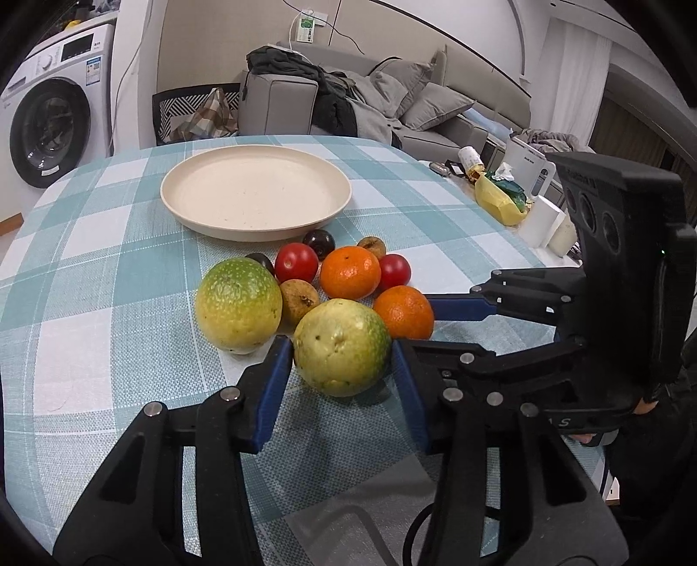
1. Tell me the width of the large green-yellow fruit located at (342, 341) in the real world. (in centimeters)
4.4 cm
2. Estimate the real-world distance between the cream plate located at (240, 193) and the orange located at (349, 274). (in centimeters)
16.8 cm
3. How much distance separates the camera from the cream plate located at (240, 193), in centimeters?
26.1 cm
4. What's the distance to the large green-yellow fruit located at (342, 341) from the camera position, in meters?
0.108 m
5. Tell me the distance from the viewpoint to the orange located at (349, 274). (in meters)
0.169 m
